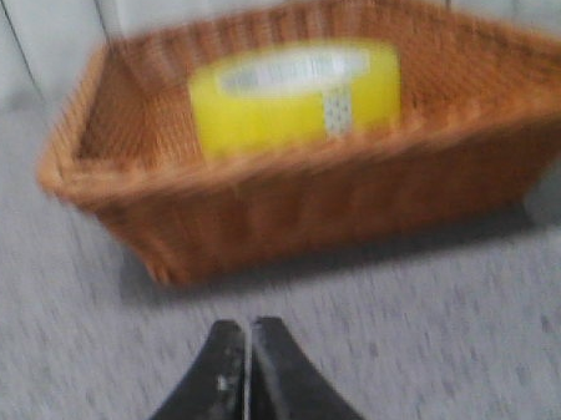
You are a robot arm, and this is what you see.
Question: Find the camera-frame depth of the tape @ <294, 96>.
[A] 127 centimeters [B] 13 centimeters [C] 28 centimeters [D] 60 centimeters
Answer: [C]

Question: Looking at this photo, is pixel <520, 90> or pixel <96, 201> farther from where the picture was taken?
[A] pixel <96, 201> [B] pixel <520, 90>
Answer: [B]

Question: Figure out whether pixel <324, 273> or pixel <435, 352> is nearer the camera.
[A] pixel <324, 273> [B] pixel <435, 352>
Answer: [B]

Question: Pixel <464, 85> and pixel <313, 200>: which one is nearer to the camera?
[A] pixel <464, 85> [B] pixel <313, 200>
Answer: [B]

